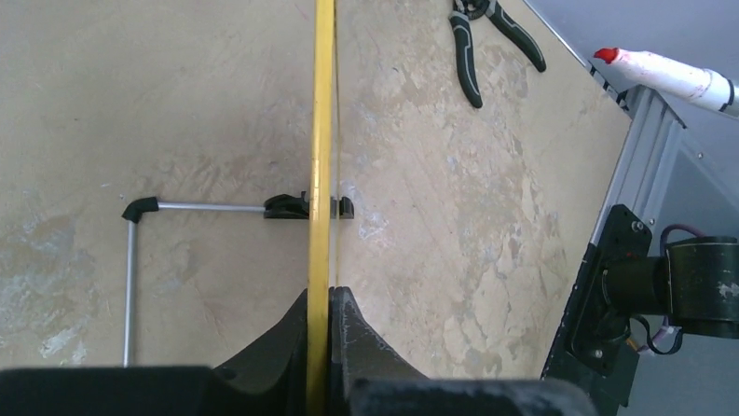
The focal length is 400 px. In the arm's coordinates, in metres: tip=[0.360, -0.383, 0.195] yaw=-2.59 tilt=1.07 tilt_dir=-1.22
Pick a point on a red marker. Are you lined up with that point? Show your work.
Red marker: at (696, 84)
Going straight down, the gripper lands at: (257, 299)
Offset right in the picture ≈ 0.081 m
Offset up in the picture ≈ 0.057 m
Picture right, in the arm's axes = (cos(yaw), sin(yaw)) = (cos(-2.59), sin(-2.59)) = (-0.852, -0.524)
Picture up, in the arm's axes = (-sin(yaw), cos(yaw)) = (0.524, -0.852)
Move = offset right × picture right + offset up × picture up = 0.081 × (-0.852, -0.524) + 0.057 × (0.524, -0.852) = (-0.039, -0.091) m
Target = tip + move = (0.360, -0.383) + (-0.039, -0.091) = (0.321, -0.474) m
Distance to move = √((-0.039)² + (-0.091)²) = 0.099 m
Lined up (within 0.02 m)? 0.099 ≥ 0.02, so no
